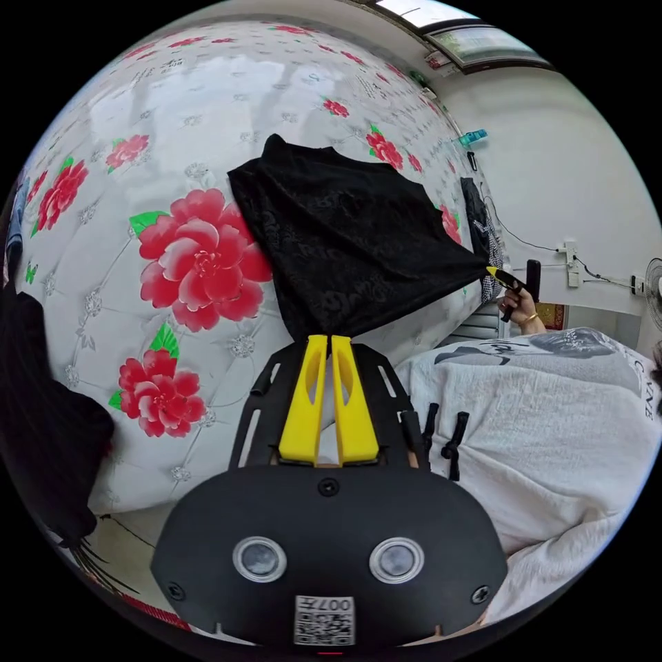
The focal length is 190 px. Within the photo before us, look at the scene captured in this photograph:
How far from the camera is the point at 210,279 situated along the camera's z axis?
211mm

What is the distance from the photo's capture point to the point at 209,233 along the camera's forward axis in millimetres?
201

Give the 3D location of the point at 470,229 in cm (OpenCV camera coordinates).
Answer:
(62.2, -47.9, 67.6)

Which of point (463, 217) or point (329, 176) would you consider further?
point (463, 217)

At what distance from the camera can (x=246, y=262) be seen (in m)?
0.233

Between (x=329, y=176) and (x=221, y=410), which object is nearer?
(x=221, y=410)

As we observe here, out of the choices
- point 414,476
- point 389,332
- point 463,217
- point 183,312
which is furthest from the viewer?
point 463,217

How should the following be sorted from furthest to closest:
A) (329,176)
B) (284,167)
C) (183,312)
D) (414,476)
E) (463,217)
(463,217)
(329,176)
(284,167)
(183,312)
(414,476)

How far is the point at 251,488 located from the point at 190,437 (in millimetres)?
259

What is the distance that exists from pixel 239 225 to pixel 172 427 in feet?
0.962

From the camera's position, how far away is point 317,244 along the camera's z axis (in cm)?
28.3

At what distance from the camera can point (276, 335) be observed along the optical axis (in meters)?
0.267

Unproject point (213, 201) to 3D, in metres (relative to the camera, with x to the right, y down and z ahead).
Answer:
(-0.165, -0.181, 0.195)

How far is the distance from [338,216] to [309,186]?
0.238 feet

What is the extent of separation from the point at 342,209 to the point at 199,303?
270 millimetres

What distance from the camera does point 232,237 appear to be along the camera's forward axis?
0.717 ft

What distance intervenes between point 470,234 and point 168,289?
3.437 feet

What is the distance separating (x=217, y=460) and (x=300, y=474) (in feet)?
0.918

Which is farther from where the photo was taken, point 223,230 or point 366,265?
point 366,265

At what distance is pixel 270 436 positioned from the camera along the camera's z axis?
0.208 ft

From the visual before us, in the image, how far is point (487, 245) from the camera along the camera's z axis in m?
0.689

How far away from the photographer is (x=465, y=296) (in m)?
0.641

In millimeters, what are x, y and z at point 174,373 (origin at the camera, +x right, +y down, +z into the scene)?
(-205, 49, 195)
